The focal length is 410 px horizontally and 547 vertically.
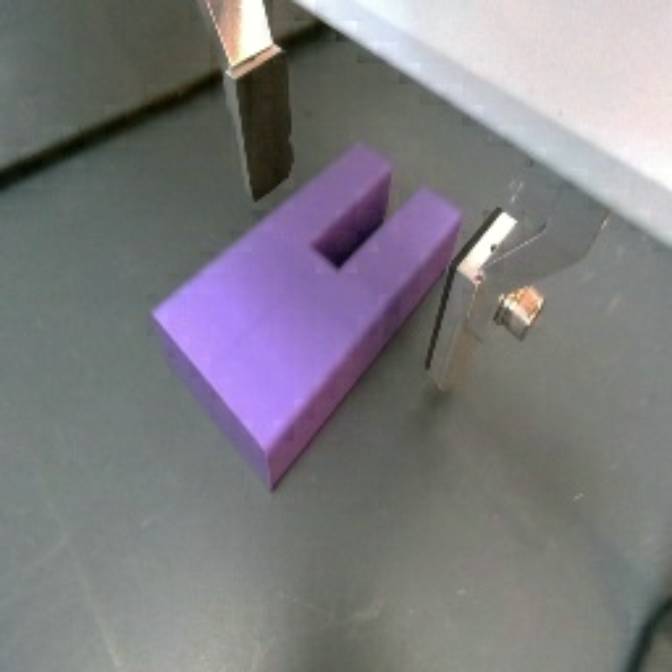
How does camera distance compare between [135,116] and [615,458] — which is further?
[135,116]

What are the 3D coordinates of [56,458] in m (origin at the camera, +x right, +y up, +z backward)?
(-0.082, -0.028, -0.123)

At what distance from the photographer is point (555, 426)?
135 mm

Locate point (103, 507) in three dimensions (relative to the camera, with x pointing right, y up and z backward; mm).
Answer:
(-64, -37, -116)

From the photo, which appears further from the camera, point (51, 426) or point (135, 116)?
point (135, 116)

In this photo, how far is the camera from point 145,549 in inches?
4.38

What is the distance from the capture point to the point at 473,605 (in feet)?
0.35

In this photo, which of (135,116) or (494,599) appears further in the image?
(135,116)

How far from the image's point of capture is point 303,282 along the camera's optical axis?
134 millimetres

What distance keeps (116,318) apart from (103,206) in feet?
0.17

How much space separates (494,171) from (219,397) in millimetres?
162

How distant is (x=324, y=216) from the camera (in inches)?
5.89

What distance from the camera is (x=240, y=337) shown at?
4.81 inches

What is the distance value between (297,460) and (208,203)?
0.334ft

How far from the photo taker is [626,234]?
7.27 inches

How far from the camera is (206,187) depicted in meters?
0.19

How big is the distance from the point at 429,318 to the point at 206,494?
0.09m

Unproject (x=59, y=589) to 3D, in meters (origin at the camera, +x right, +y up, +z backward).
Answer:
(-0.070, -0.050, -0.106)

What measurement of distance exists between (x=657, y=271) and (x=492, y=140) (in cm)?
9.0

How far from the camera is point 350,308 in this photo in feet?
0.42

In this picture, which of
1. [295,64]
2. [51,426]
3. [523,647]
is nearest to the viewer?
[523,647]

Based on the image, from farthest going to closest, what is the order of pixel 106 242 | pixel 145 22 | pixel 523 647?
pixel 145 22, pixel 106 242, pixel 523 647

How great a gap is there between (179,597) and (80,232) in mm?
123
